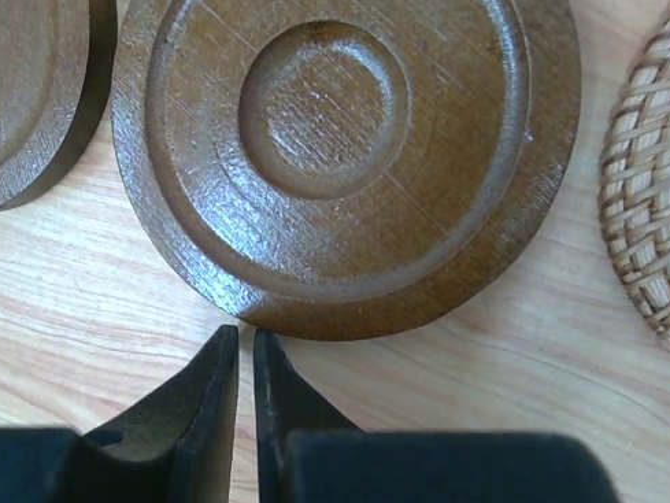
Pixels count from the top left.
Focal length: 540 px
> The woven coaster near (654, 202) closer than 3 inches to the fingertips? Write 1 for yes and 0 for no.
0
